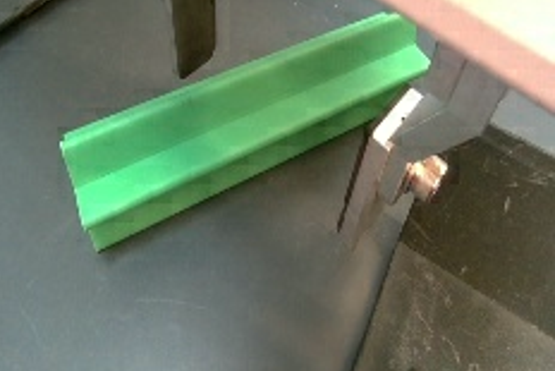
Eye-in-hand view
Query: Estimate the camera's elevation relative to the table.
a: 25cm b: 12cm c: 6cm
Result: b
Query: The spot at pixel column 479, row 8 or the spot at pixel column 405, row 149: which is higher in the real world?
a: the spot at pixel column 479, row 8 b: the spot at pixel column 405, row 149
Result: a
